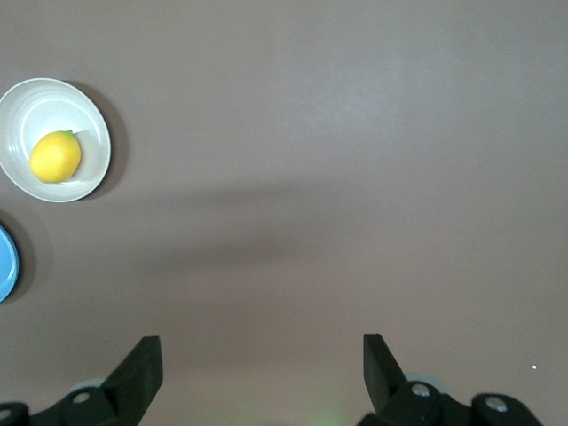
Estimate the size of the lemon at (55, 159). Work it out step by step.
Real size: about 8.0 cm
Edge pixels: (55, 131), (55, 182)
Size in pixels = 182 - 131 = 51 px
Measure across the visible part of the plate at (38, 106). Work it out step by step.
Real size: about 20.2 cm
Edge pixels: (55, 80), (55, 201)
Size in pixels = 201 - 80 = 121 px
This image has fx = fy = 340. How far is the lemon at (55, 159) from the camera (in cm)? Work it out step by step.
Distance = focal length * real size / size in pixels = 340 * 8.0 / 51 = 53.3 cm
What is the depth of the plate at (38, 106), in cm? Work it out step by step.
Distance = focal length * real size / size in pixels = 340 * 20.2 / 121 = 56.8 cm
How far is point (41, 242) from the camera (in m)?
0.624
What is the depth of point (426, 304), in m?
0.598
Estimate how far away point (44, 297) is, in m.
0.646
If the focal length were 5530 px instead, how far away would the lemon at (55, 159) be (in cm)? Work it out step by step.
Distance = focal length * real size / size in pixels = 5530 * 8.0 / 51 = 867.5 cm
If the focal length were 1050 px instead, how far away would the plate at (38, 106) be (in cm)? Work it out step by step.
Distance = focal length * real size / size in pixels = 1050 * 20.2 / 121 = 175.3 cm
